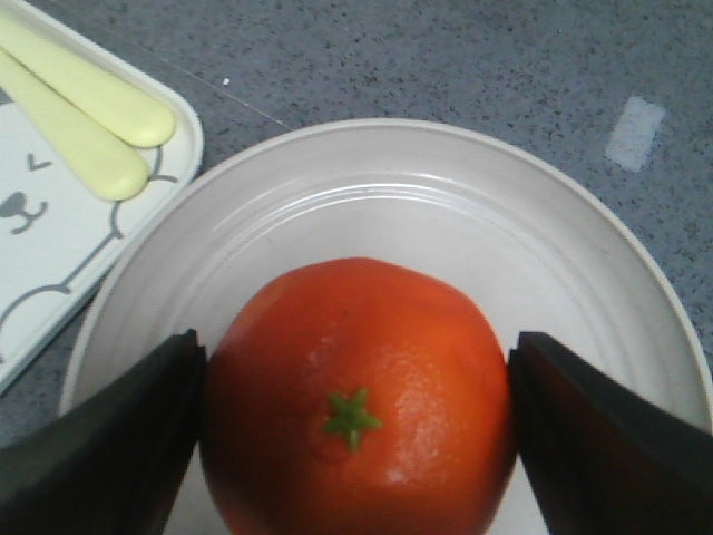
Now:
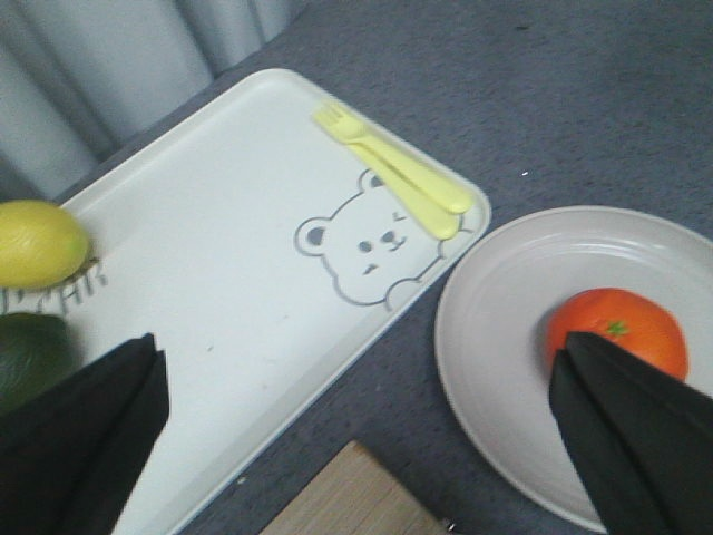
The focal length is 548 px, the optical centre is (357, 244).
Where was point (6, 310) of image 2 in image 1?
out of view
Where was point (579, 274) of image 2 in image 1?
[356, 241]
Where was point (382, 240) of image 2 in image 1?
[3, 211]
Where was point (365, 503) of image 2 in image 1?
out of view
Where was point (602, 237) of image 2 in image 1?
[388, 173]
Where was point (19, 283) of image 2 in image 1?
out of view
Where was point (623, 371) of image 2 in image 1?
on the gripper
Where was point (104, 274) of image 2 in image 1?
out of view
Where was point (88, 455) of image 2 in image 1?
on the gripper
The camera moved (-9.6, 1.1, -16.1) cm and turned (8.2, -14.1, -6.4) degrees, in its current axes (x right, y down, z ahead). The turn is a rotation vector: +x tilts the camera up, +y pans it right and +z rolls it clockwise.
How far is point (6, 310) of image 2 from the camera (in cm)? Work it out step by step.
Match in image 1: out of view, so can't triangulate
Depth by eye ~ 38.6 cm
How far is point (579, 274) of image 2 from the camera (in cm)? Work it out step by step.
Match in image 1: (356, 241)
Lens distortion: small
Without the rotation = (356, 241) rotated by (-8.2, 14.1, 6.4) degrees = (490, 329)
Shift in x = 490 - 579 = -89 px
Pixels from centre = 490 - 357 = 133 px
Depth = (focal length * move right - pixels from centre * move ahead) / shift = (548 * (-9.6) - 133 * (-16.1)) / (-89) = (-5260.8 - (-2141.3)) / (-89) = -3119.5 / (-89) = 35.1 cm
